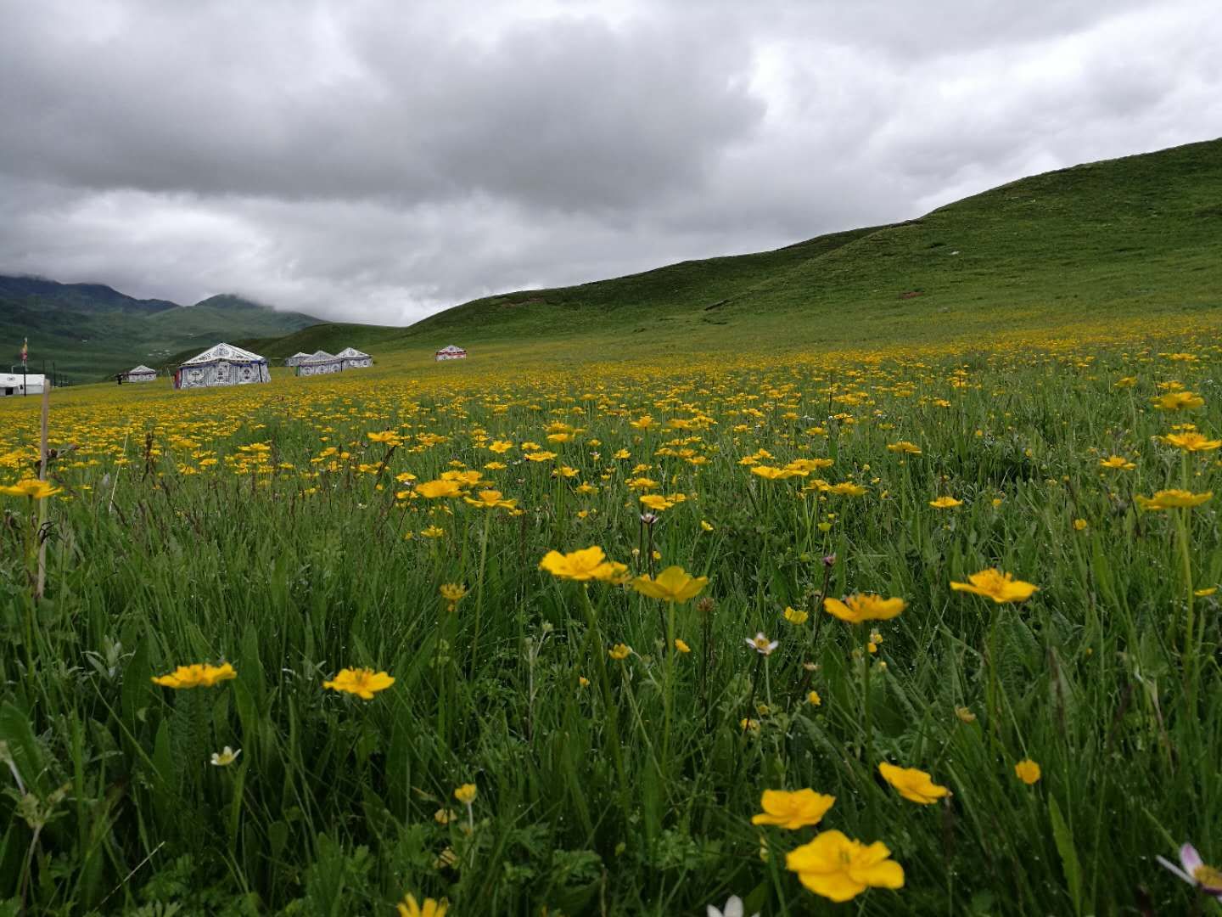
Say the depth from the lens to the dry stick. 870 mm
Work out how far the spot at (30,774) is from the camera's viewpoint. 800 mm
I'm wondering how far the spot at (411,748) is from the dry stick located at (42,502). 473 mm
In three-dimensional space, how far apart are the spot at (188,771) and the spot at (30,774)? 149 mm
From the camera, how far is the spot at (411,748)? 818 mm
